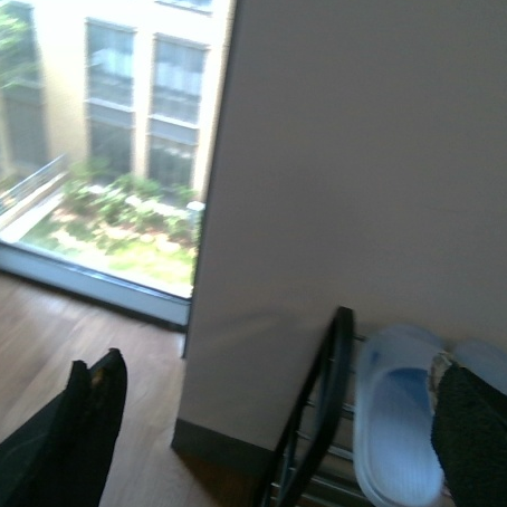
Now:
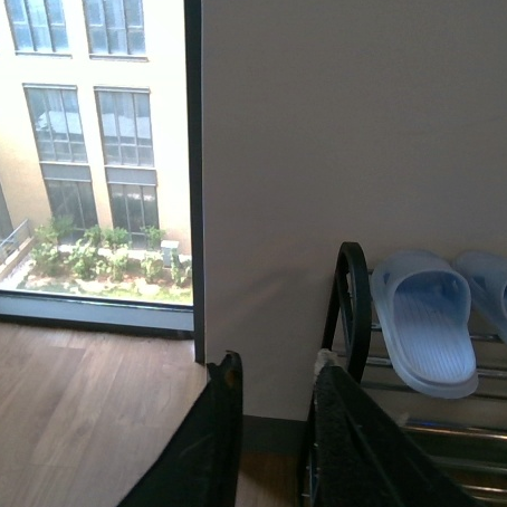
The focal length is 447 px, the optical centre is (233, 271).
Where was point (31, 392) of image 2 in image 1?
[17, 354]
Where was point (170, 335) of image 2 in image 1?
[163, 324]
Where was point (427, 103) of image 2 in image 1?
[462, 191]
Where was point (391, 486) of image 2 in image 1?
on the gripper
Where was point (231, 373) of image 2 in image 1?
on the gripper
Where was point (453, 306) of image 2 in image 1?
hidden
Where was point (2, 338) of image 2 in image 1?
[1, 292]
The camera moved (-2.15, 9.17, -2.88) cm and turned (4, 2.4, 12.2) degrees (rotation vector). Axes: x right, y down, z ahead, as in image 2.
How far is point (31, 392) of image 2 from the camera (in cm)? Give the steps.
Same point in image 1: (17, 354)
Lens distortion: small
Corrected for the turn = (17, 354) rotated by (-4, -2.4, -12.2) degrees = (16, 437)
Shift in y = 437 - 392 = 45 px
Pixels from centre = 437 - 271 = 166 px
Depth = (focal length × move down - pixels from centre × move ahead) / shift = (447 × 9.17 - 166 × (-2.88)) / 45 = (4098.99 - (-478.08)) / 45 = 4577.07 / 45 = 101.7 cm
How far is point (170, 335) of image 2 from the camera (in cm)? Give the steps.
Same point in image 1: (163, 324)
Lens distortion: small
Corrected for the turn = (163, 324) rotated by (-4, -2.4, -12.2) degrees = (159, 372)
Shift in y = 372 - 335 = 37 px
Pixels from centre = 372 - 271 = 101 px
Depth = (focal length × move down - pixels from centre × move ahead) / shift = (447 × 9.17 - 101 × (-2.88)) / 37 = (4098.99 - (-290.88)) / 37 = 4389.87 / 37 = 118.6 cm
